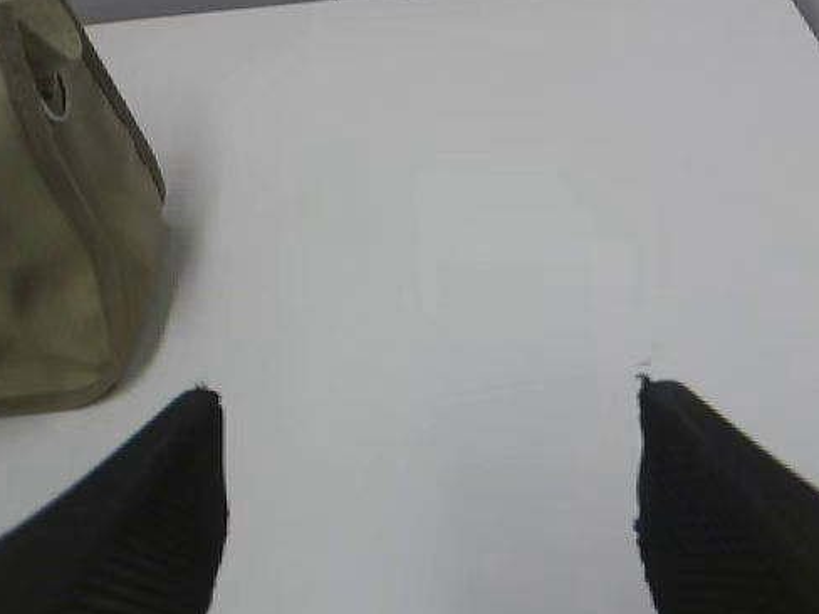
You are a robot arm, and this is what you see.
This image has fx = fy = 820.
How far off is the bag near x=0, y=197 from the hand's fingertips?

Approx. 31.0 cm

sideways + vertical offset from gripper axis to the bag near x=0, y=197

Left by 18.2 cm; down by 4.2 cm

